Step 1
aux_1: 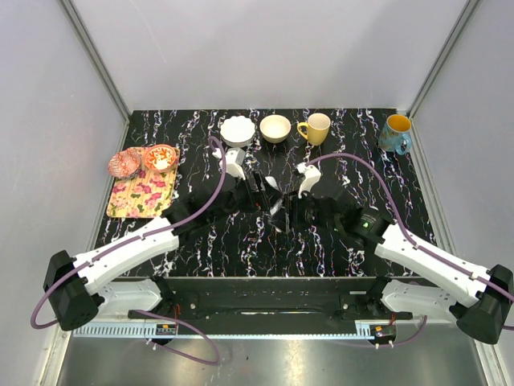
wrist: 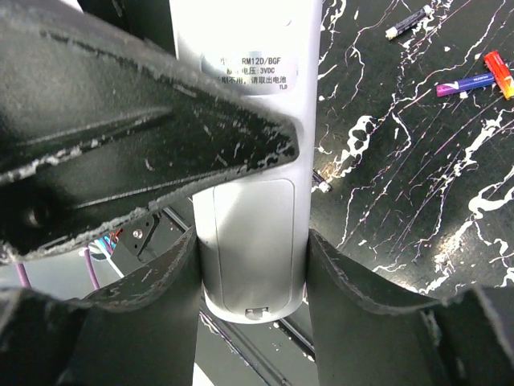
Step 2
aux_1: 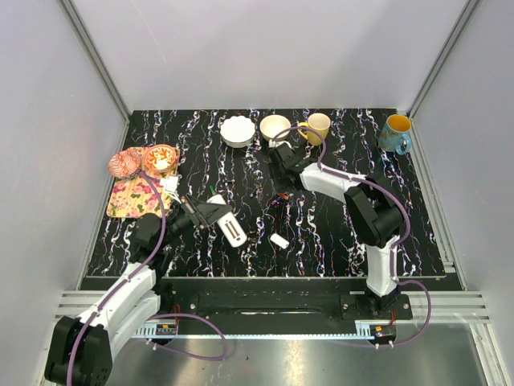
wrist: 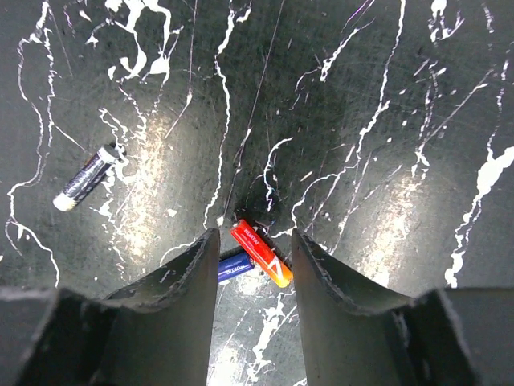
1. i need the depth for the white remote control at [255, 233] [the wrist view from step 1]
0.111 m.
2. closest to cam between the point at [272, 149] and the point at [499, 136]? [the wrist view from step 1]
The point at [272, 149].
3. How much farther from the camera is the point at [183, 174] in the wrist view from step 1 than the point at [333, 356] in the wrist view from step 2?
0.021 m.
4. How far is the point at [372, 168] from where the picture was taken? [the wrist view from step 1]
0.320 m.
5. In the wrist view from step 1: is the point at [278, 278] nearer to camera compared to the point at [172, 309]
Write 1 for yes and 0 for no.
0
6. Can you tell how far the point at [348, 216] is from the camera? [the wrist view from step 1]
0.329 m.
